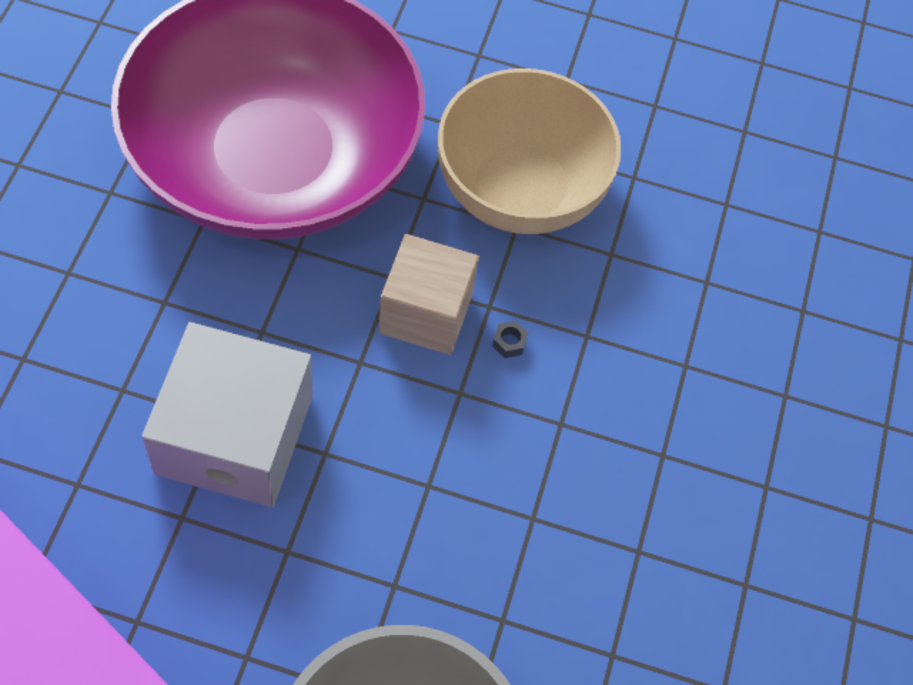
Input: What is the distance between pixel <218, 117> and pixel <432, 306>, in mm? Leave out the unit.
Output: 182
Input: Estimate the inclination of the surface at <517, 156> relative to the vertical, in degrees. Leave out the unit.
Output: 90
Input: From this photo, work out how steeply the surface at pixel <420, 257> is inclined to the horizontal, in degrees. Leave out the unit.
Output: 0
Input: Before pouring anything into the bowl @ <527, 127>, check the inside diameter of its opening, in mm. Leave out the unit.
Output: 92
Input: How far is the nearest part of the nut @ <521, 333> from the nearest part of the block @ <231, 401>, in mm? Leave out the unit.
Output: 96
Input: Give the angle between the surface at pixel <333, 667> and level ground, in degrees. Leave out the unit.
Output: 83
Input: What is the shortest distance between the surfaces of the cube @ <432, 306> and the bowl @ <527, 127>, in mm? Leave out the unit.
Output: 27
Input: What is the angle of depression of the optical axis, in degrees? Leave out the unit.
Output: 62
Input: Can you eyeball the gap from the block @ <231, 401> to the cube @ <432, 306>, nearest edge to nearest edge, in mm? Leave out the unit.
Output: 48
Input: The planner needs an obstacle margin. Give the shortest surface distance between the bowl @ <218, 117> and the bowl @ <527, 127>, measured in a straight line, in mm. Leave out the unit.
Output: 9
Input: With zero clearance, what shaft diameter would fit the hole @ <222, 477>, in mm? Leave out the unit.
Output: 17
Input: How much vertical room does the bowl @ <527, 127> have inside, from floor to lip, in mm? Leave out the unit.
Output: 37
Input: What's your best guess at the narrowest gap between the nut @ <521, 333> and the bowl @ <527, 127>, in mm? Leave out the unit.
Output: 47
